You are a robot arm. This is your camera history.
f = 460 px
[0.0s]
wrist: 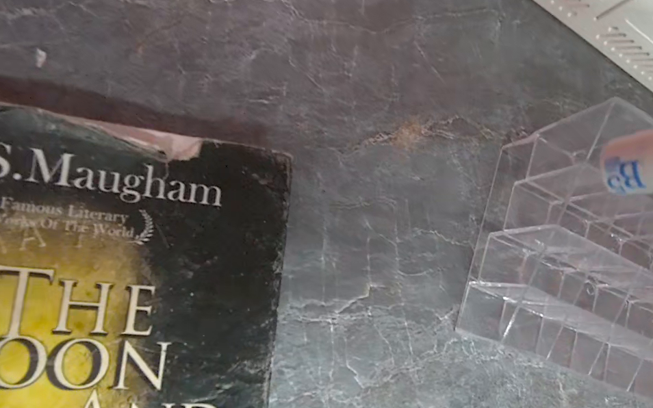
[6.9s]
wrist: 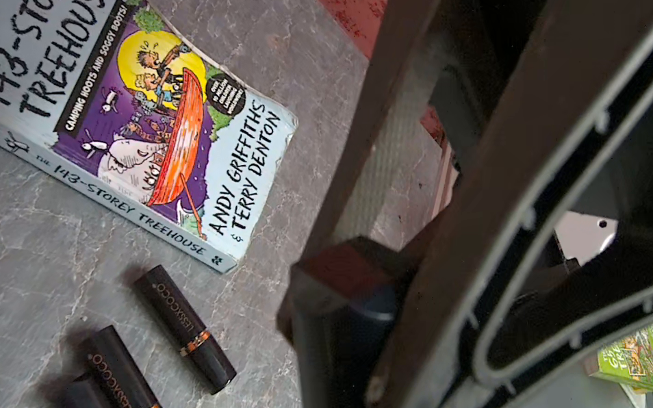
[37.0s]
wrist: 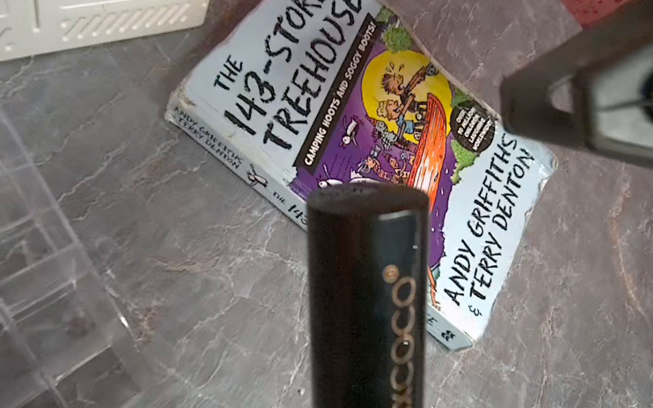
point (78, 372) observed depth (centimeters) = 18.5
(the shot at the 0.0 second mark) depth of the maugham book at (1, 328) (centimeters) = 15.6
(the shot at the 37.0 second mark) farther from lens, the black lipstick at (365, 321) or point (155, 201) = point (155, 201)
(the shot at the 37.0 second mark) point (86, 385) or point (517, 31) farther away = point (517, 31)
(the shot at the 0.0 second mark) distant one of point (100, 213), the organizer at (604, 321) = organizer at (604, 321)
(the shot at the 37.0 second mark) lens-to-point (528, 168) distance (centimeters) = 28.4
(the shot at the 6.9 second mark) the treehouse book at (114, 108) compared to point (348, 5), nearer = treehouse book at (114, 108)
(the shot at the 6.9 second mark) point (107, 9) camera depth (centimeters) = 32.3
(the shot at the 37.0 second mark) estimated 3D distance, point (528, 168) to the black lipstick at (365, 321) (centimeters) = 25.3
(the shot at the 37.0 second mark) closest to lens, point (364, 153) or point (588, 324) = point (364, 153)
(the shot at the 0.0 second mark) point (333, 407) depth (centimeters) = 20.0
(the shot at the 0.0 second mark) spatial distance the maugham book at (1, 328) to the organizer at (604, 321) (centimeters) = 27.2
